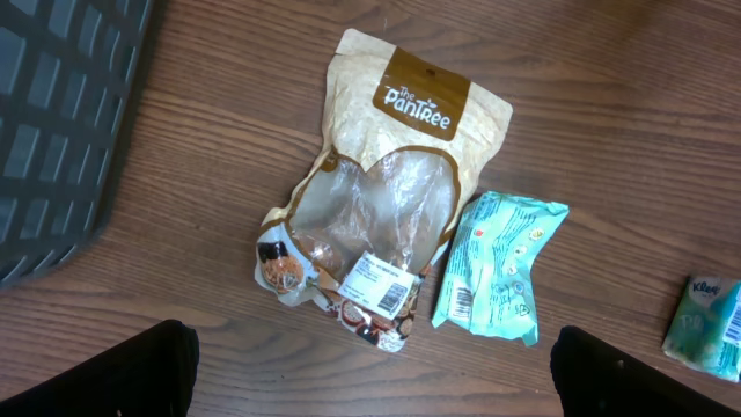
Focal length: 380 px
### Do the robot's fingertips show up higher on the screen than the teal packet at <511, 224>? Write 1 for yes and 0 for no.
0

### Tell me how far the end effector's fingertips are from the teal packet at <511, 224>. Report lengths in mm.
221 mm

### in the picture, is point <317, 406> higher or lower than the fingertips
lower

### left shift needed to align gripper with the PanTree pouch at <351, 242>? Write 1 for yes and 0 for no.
1

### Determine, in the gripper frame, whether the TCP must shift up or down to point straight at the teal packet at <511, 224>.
down

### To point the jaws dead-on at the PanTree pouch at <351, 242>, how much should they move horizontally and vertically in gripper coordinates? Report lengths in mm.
left: 14 mm / down: 72 mm

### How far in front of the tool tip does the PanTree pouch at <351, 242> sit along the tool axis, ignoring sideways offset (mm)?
168 mm

